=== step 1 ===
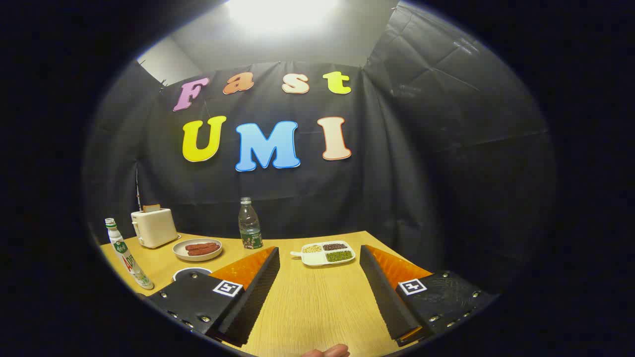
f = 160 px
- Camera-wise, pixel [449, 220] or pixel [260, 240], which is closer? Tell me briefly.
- Pixel [260, 240], it seems.
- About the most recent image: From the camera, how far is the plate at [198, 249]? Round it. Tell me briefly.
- Roughly 40cm.
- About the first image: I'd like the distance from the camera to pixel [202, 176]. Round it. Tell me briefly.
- About 72cm from the camera.
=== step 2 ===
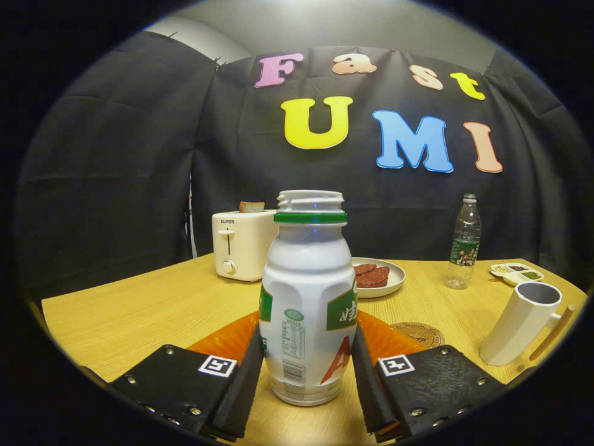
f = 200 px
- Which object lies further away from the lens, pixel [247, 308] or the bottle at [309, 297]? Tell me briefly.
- Pixel [247, 308] is more distant.
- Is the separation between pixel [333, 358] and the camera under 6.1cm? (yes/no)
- No
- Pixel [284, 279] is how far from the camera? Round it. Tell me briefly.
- 9cm.
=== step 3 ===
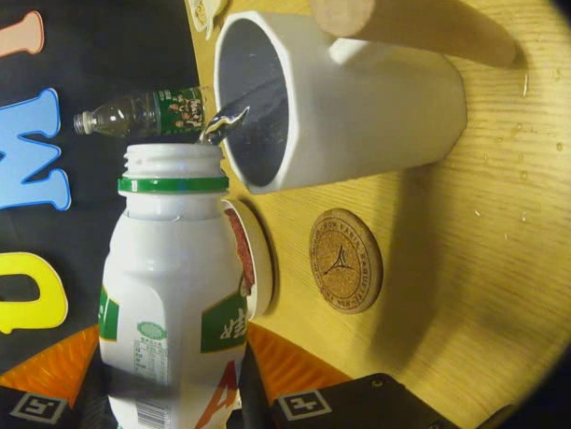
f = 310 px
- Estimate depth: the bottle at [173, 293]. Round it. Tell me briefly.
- Somewhere near 8cm.
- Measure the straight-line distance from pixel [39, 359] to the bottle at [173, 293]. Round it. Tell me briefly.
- About 6cm, straight-line.
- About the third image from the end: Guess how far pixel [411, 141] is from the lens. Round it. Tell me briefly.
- 76cm from the camera.
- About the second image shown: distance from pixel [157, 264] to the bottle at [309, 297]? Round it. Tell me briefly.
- I get 83cm.
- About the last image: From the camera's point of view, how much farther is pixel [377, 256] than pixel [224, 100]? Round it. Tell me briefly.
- That's about 6cm.
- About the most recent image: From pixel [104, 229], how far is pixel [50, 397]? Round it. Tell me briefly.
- About 73cm apart.
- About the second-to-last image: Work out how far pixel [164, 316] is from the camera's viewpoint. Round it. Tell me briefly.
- About 22cm.
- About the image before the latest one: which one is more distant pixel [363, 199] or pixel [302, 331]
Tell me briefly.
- That would be pixel [363, 199].
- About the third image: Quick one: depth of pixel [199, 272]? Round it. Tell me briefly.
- It's 9cm away.
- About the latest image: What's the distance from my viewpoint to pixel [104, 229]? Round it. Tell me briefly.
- 67cm, roughly.
